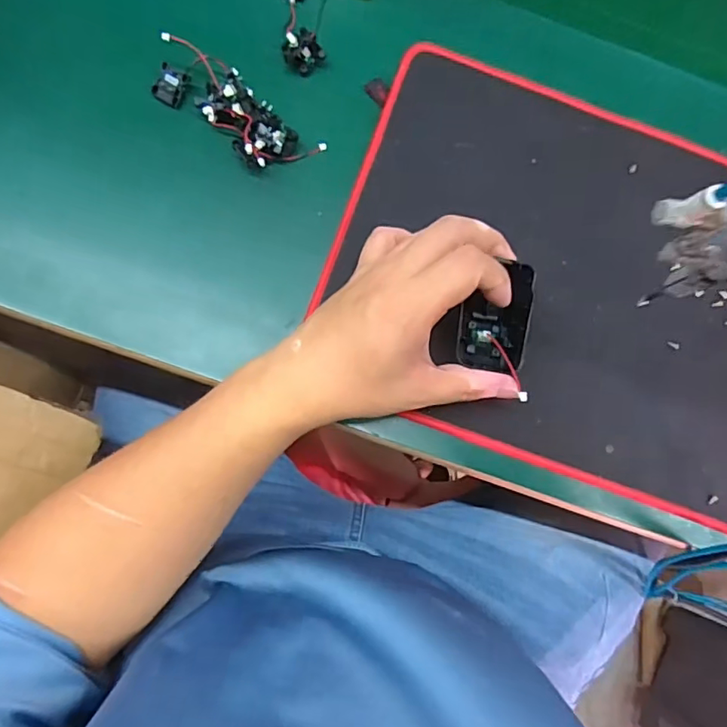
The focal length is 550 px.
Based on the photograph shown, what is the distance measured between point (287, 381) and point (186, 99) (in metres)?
0.218

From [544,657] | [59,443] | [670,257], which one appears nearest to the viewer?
[670,257]

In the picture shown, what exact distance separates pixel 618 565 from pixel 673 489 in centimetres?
15.6

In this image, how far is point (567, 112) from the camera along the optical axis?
39.9 cm

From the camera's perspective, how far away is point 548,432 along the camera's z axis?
0.379 metres

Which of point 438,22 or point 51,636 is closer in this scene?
point 51,636

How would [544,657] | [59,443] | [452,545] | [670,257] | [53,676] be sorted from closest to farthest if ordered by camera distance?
[670,257] < [53,676] < [59,443] < [544,657] < [452,545]

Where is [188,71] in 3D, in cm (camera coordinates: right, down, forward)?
(-12.0, -20.0, 37.6)

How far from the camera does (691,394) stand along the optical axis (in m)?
0.390

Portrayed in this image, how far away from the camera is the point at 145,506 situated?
0.314 metres

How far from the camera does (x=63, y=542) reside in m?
0.309

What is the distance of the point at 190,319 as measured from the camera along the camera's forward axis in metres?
0.369

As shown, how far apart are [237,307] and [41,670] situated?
233mm

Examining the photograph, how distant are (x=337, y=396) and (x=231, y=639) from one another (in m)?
0.178

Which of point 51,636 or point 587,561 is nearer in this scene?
point 51,636

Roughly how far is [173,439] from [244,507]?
0.739 ft

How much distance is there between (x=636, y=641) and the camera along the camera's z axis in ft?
3.516

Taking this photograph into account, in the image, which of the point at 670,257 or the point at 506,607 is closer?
the point at 670,257

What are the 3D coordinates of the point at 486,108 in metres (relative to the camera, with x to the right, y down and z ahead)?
(0.091, -0.188, 0.404)

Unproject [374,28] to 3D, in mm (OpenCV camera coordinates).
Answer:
(8, -247, 403)

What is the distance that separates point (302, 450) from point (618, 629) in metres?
0.487

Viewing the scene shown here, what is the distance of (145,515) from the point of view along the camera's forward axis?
31.4 centimetres

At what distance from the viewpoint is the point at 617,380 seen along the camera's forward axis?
0.390 m
